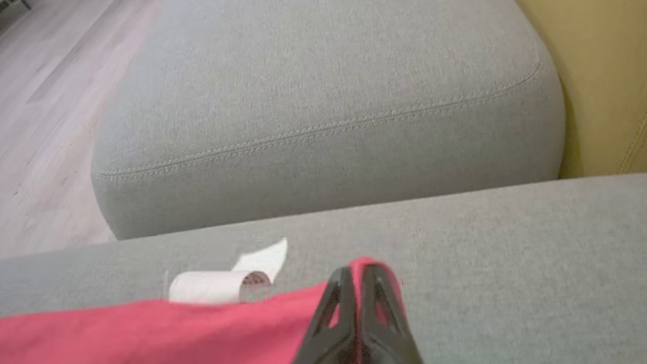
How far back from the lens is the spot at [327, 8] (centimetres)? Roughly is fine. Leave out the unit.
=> 50
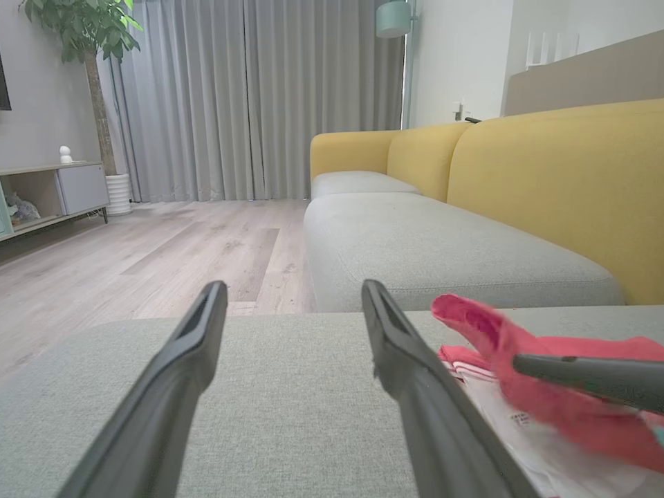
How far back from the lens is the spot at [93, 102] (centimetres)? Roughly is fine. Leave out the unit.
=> 263
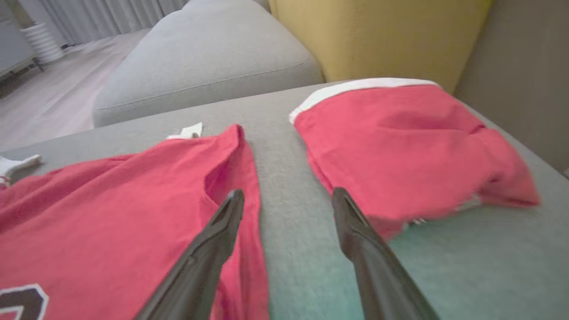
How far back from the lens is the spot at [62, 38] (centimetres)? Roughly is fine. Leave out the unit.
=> 269
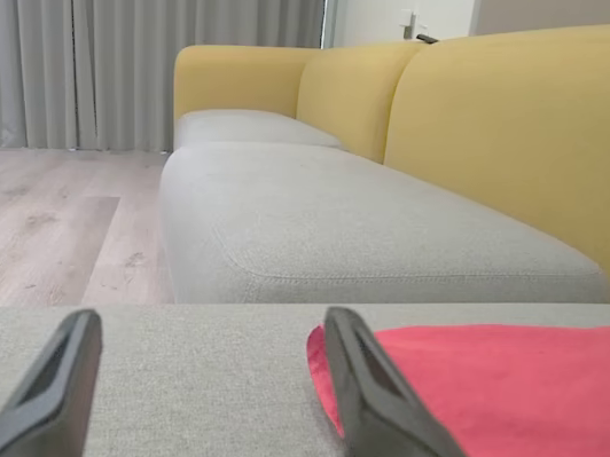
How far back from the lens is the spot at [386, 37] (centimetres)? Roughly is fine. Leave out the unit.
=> 265
